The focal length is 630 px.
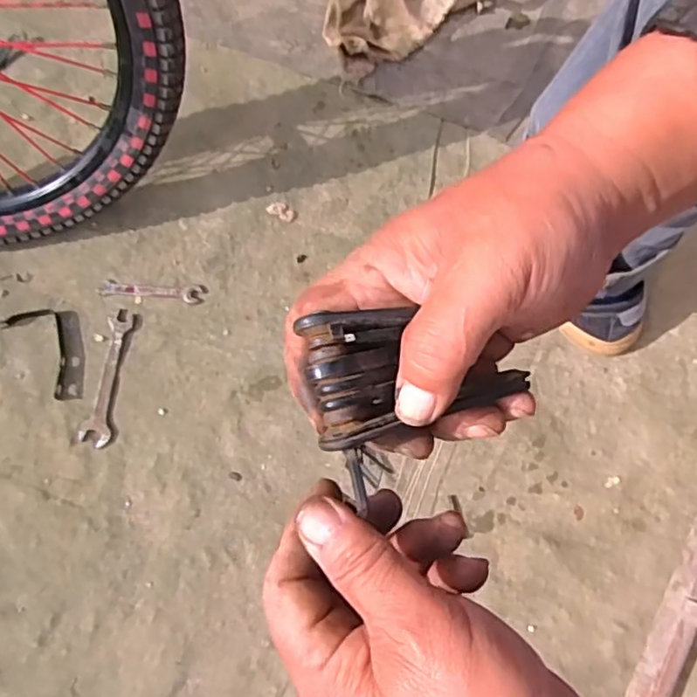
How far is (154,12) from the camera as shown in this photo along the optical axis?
0.531m

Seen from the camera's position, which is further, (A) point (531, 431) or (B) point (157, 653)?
(A) point (531, 431)

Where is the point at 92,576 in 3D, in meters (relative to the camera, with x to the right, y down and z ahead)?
(-0.253, 0.225, 0.621)

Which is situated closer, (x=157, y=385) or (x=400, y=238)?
(x=400, y=238)

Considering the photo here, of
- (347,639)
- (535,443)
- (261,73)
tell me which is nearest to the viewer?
(347,639)

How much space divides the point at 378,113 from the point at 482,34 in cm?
18.0

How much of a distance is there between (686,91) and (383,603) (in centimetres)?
20.1

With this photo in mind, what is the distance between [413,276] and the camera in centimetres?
22.6

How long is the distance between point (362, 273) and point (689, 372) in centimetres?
60.6

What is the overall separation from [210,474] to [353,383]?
481mm

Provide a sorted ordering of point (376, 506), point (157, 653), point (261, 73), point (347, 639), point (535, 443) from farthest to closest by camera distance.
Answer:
point (261, 73) > point (535, 443) > point (157, 653) > point (376, 506) > point (347, 639)

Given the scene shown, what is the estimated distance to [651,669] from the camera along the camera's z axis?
1.971 ft

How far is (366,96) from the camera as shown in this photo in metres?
0.796

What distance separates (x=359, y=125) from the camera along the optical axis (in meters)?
0.788

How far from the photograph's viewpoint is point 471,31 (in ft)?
2.684

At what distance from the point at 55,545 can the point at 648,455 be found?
2.052ft

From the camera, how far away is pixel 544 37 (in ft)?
2.706

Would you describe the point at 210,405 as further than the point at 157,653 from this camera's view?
Yes

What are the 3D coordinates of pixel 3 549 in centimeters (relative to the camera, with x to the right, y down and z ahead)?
(-34.3, 20.0, 62.8)

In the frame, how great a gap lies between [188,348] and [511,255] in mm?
545

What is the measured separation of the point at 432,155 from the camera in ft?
2.547

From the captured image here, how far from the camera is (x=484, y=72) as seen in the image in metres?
0.815

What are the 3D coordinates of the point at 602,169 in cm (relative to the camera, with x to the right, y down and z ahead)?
(8.9, -6.3, 22.1)
